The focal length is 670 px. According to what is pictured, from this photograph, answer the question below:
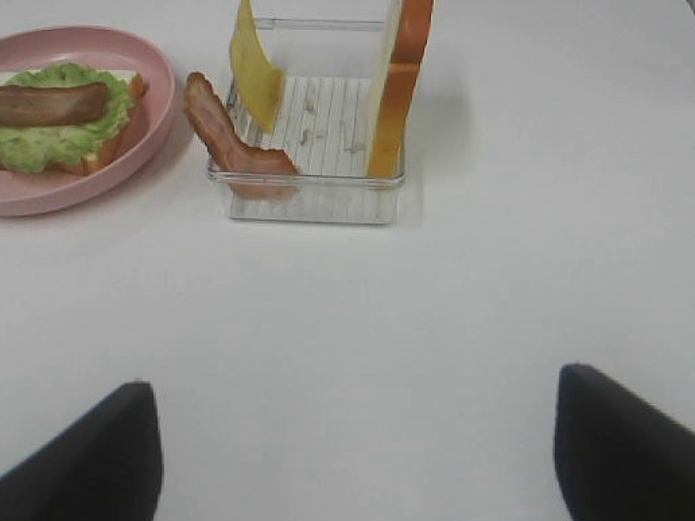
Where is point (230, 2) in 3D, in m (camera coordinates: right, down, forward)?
(-0.115, -0.255, 0.660)

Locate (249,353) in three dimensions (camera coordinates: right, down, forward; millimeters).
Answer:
(-59, 56, 411)

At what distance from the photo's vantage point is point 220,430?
381 millimetres

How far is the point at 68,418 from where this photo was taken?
386mm

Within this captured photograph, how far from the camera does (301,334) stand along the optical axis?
1.374 ft

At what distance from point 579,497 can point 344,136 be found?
0.447m

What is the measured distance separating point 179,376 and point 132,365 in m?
0.030

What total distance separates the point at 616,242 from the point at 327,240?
197mm

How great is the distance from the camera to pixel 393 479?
14.21 inches

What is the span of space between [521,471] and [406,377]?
0.265 feet

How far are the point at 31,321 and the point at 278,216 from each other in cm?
17.1

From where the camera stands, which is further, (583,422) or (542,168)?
(542,168)

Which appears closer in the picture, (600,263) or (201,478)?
(201,478)

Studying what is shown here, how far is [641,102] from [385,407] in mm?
350

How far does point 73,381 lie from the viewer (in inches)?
15.78

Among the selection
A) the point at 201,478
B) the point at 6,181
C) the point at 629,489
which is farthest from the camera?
the point at 6,181

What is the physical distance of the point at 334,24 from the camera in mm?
552

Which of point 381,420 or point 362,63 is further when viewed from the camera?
point 362,63

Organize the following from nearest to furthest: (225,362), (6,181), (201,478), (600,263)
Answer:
(201,478), (225,362), (600,263), (6,181)

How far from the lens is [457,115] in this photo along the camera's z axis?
0.550 metres

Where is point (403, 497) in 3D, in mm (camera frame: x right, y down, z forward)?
(29, 123, 355)

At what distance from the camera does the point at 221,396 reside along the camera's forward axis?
0.393m

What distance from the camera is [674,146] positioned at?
1.713 ft
